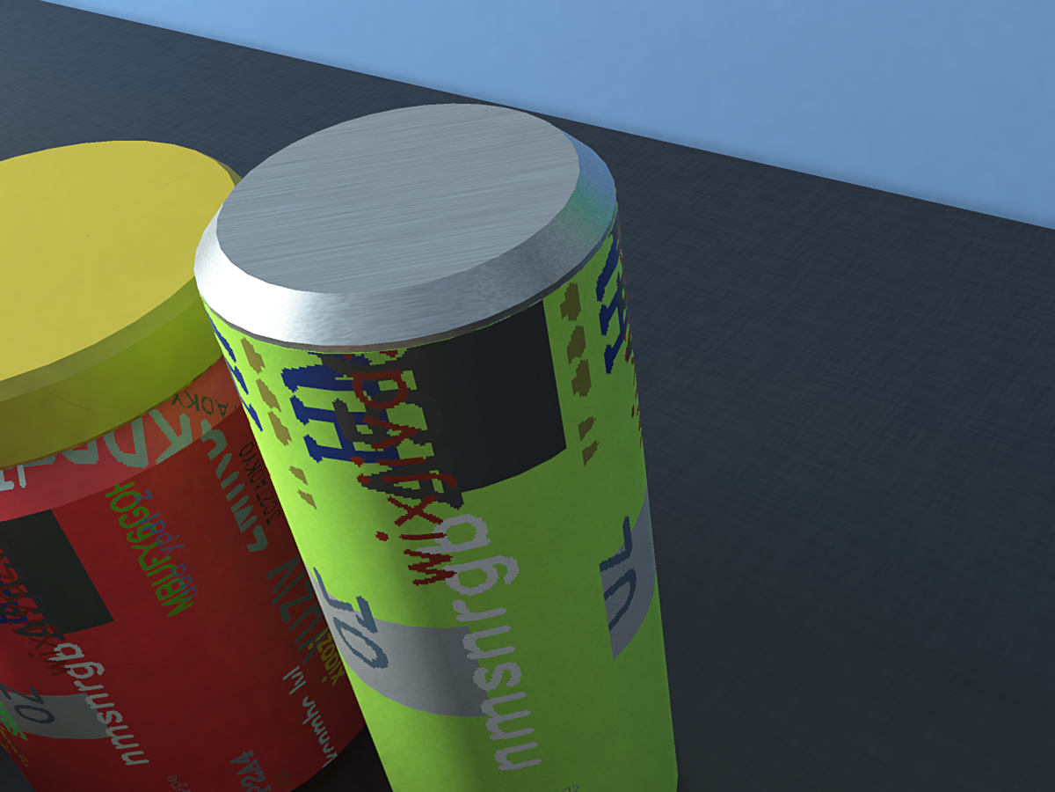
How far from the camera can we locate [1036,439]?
27.9cm

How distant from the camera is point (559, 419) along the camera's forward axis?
13.8 centimetres

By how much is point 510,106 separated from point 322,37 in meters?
0.113

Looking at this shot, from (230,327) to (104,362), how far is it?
43 mm

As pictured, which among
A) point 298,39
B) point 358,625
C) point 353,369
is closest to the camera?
point 353,369

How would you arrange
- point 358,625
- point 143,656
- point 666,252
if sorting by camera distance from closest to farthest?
point 358,625
point 143,656
point 666,252

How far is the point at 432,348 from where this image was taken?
124 mm

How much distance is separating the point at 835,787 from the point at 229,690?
0.114m

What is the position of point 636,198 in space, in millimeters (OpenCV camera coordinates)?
(37, -67, 394)

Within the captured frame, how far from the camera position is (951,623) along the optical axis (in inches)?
9.52

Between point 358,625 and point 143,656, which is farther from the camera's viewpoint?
point 143,656

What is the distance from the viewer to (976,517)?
0.863 ft

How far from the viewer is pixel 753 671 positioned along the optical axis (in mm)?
239

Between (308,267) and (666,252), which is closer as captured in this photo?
(308,267)

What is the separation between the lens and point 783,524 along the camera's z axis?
27.0cm

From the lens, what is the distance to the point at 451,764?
17.5cm

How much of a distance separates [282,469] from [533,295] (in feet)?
0.139

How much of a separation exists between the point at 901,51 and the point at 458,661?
27.8 cm

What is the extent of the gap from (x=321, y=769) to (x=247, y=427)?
8.8 cm

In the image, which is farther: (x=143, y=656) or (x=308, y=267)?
(x=143, y=656)

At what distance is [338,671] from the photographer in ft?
0.731

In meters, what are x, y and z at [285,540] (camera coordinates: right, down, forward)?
(-0.042, 0.025, 0.200)

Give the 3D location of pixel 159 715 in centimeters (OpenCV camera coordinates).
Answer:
(-6.4, 5.6, 20.1)
